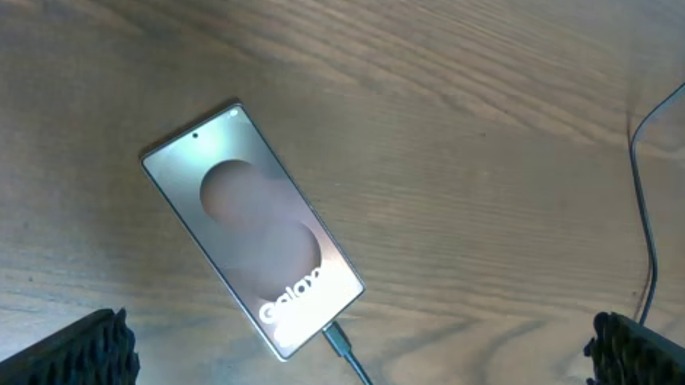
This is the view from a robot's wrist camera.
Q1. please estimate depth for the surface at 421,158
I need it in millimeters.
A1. 397 millimeters.

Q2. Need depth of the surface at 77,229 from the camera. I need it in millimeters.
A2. 292 millimeters.

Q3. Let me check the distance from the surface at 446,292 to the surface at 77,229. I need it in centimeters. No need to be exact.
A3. 27 centimeters.

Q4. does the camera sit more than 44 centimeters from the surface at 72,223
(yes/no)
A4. No.

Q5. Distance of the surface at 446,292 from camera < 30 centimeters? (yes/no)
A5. No.

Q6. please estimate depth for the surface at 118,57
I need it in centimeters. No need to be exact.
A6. 31 centimeters.

